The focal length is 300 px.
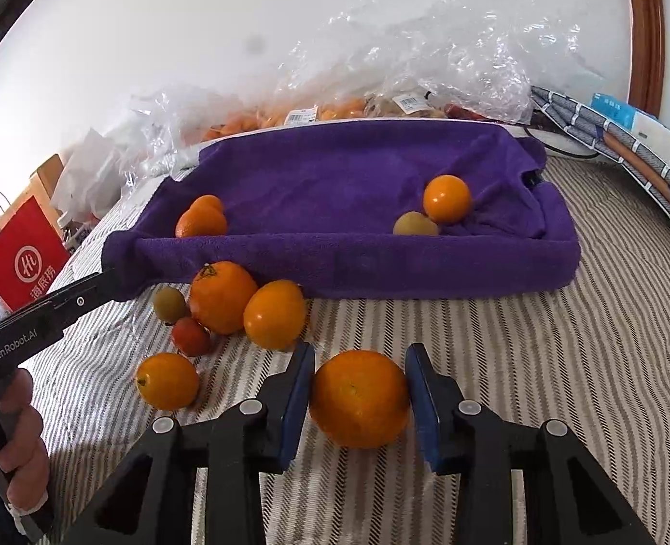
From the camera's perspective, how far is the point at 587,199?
20.8 centimetres

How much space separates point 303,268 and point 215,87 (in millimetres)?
485

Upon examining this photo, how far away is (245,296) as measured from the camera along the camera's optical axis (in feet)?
0.521

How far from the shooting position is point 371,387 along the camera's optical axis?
9.6cm

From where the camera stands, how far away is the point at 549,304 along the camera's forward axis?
14.3cm

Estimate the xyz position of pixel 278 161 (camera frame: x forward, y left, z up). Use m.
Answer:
(0.317, 0.066, 0.126)

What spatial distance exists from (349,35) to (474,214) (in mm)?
364

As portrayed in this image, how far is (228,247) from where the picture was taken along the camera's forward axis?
0.575ft

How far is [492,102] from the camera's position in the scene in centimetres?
27.2

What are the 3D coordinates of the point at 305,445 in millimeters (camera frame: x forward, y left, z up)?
(117, 15, -77)

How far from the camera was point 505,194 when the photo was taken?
0.207 meters

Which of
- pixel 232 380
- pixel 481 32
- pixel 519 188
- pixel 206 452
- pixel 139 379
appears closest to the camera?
pixel 206 452

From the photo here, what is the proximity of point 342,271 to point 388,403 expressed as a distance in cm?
8.3

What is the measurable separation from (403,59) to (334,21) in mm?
133

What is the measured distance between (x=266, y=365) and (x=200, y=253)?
3.43 inches

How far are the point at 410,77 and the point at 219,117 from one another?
0.977 feet

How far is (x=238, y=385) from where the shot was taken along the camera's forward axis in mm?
145

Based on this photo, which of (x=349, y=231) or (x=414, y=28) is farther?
(x=414, y=28)

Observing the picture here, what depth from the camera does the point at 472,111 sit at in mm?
290

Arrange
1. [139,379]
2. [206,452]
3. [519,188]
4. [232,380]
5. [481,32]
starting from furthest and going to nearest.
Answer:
[481,32], [519,188], [232,380], [139,379], [206,452]

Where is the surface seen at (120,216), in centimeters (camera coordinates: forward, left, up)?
(34.8, 31.6, 8.1)

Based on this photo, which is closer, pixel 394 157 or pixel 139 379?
pixel 139 379

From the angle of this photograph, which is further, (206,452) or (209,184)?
(209,184)
